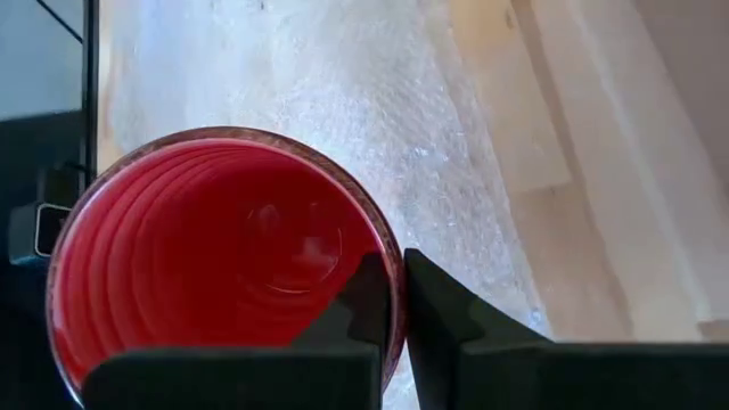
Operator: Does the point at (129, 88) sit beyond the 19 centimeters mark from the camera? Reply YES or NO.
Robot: YES
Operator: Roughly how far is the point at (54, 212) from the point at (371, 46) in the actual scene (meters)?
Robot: around 0.299 meters
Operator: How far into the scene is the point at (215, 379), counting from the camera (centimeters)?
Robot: around 3.4 centimeters
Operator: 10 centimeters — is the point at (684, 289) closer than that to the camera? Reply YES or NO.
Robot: NO
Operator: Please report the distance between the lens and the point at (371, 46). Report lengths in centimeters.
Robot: around 32.7 centimeters
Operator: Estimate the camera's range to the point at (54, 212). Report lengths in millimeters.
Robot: around 297 millimeters
